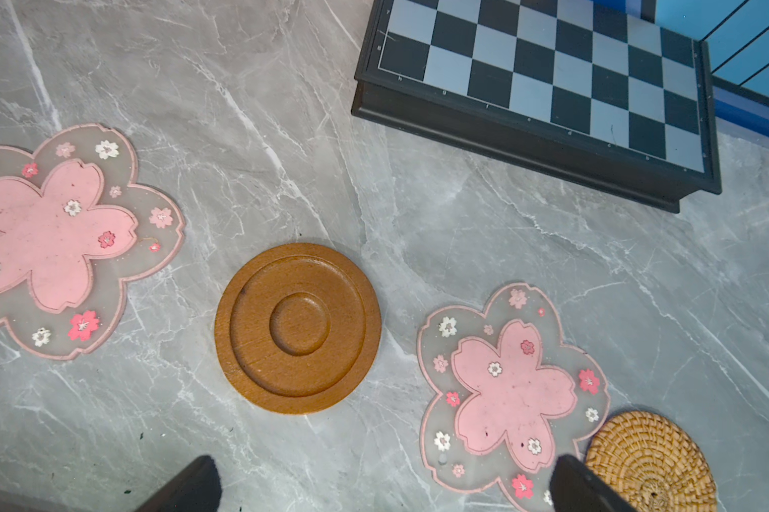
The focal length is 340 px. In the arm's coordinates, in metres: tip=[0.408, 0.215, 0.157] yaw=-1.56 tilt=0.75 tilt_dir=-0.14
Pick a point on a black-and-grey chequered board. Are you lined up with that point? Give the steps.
Black-and-grey chequered board: pixel (531, 50)
Spot straight below the gripper: (350, 418)
Error right in the image ≈ 0.146 m
Error up in the image ≈ 0.274 m
Image right, in the arm's axes = (cos(yaw), sin(yaw)) = (cos(-1.56), sin(-1.56)) = (0.011, -1.000)
Image up, in the arm's axes = (-sin(yaw), cos(yaw)) = (1.000, 0.011)
Move = error right × image right + error up × image up = 0.146 × (0.011, -1.000) + 0.274 × (1.000, 0.011) = (0.276, -0.143) m
Goal = tip + move = (0.408, 0.215) + (0.276, -0.143) = (0.684, 0.072) m
Length of the move = √(0.276² + (-0.143)²) = 0.311 m
Lined up (within 0.02 m)? 0.311 ≥ 0.02, so no
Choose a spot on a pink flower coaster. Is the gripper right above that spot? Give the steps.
Pink flower coaster: pixel (521, 400)
Spot straight below the gripper: (350, 418)
Error right in the image ≈ 0.126 m
Error up in the image ≈ 0.009 m
Image right, in the arm's axes = (cos(yaw), sin(yaw)) = (cos(-1.56), sin(-1.56)) = (0.011, -1.000)
Image up, in the arm's axes = (-sin(yaw), cos(yaw)) = (1.000, 0.011)
Move = error right × image right + error up × image up = 0.126 × (0.011, -1.000) + 0.009 × (1.000, 0.011) = (0.010, -0.126) m
Goal = tip + move = (0.408, 0.215) + (0.010, -0.126) = (0.418, 0.089) m
Length of the move = √(0.010² + (-0.126)²) = 0.126 m
Lined up (within 0.02 m)? 0.126 ≥ 0.02, so no
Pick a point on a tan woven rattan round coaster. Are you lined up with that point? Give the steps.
Tan woven rattan round coaster: pixel (645, 457)
Spot straight below the gripper: (350, 418)
Error right in the image ≈ 0.220 m
Error up in the image ≈ -0.030 m
Image right, in the arm's axes = (cos(yaw), sin(yaw)) = (cos(-1.56), sin(-1.56)) = (0.011, -1.000)
Image up, in the arm's axes = (-sin(yaw), cos(yaw)) = (1.000, 0.011)
Move = error right × image right + error up × image up = 0.220 × (0.011, -1.000) + (-0.030) × (1.000, 0.011) = (-0.028, -0.220) m
Goal = tip + move = (0.408, 0.215) + (-0.028, -0.220) = (0.380, -0.005) m
Length of the move = √((-0.028)² + (-0.220)²) = 0.222 m
Lined up (within 0.02 m)? 0.222 ≥ 0.02, so no
